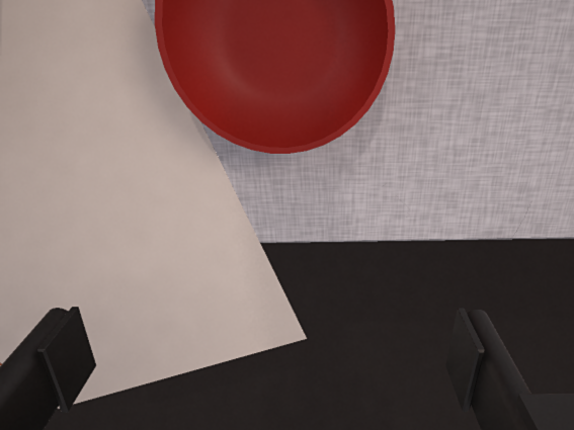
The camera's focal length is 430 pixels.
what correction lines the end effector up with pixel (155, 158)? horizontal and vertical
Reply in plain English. In the wrist camera view, aligning the jaws with pixel (155, 158) takes a move of 73 mm to the left and 2 mm up.
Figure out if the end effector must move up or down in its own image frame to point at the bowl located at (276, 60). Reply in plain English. To face the bowl located at (276, 60) head-on, the arm should shift in its camera frame up.
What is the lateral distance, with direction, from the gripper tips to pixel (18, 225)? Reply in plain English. Seen from the wrist camera, pixel (18, 225) is offset from the fingertips by 158 mm to the left.
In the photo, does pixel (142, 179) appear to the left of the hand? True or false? true
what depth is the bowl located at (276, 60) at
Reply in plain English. The bowl located at (276, 60) appears at a camera distance of 201 mm.
